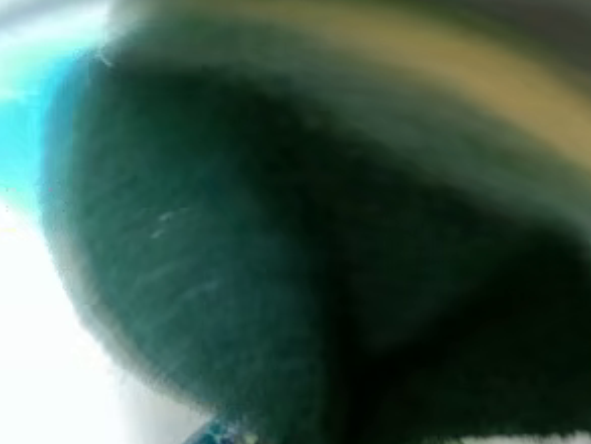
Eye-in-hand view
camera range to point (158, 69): 90 mm
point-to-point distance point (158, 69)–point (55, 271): 36 mm
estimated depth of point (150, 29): 90 mm
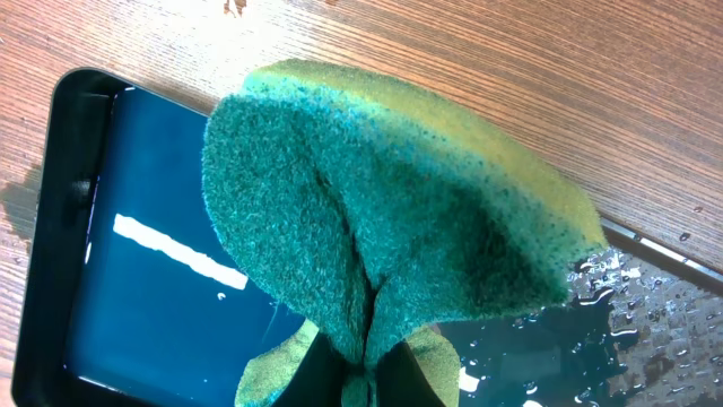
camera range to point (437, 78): 230 mm
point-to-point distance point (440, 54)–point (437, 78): 14 mm
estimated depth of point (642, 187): 241 mm
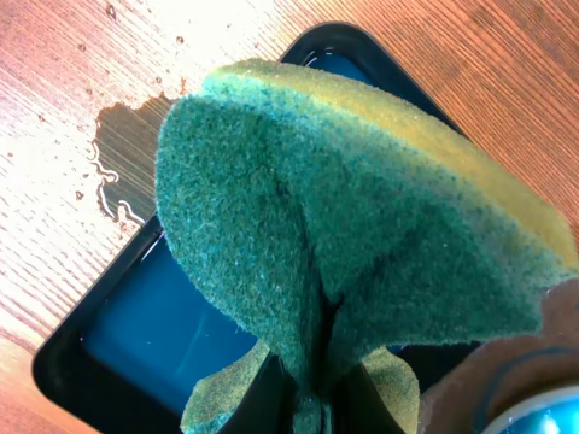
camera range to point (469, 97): 223 mm
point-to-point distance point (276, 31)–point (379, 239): 190 mm
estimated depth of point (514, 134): 227 mm
